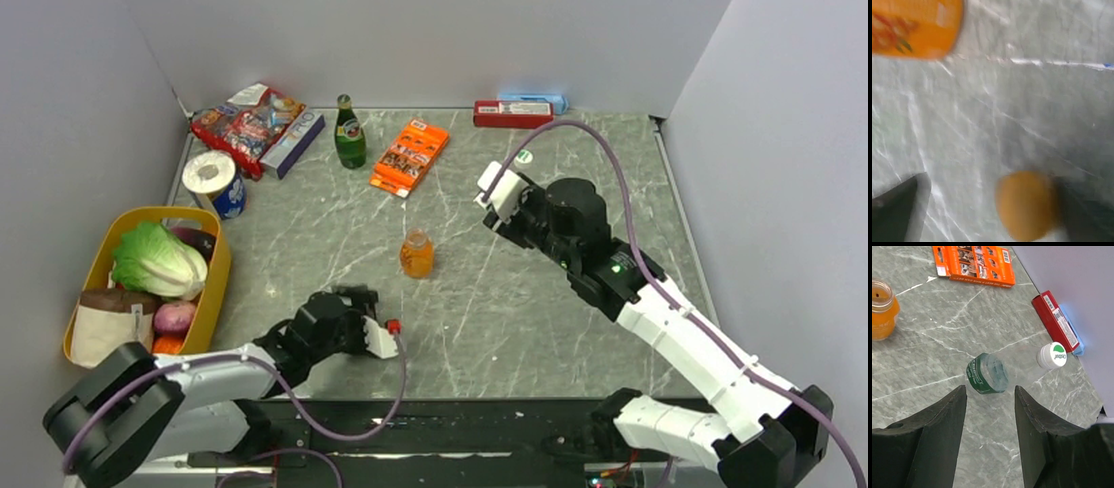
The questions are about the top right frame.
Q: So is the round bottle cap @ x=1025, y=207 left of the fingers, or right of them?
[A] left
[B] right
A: [B]
